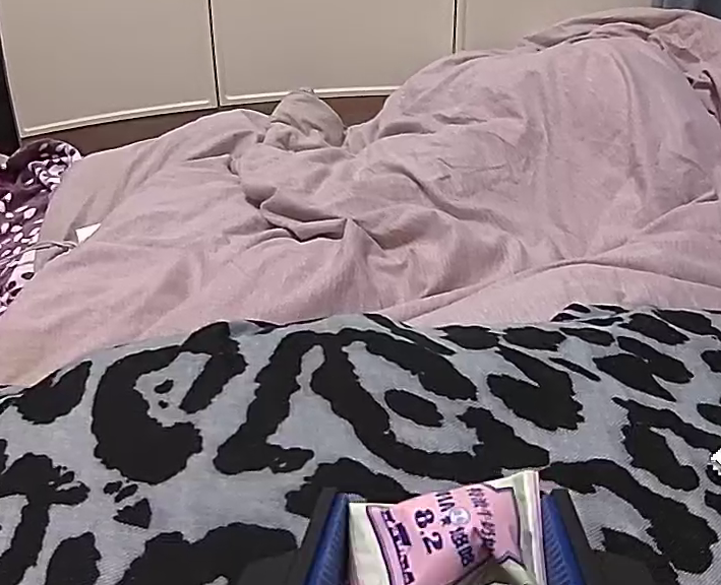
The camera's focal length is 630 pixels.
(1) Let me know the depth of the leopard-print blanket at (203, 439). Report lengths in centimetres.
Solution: 22.5 cm
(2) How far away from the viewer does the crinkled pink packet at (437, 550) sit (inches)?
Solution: 4.0 in
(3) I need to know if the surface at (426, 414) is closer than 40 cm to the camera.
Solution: Yes
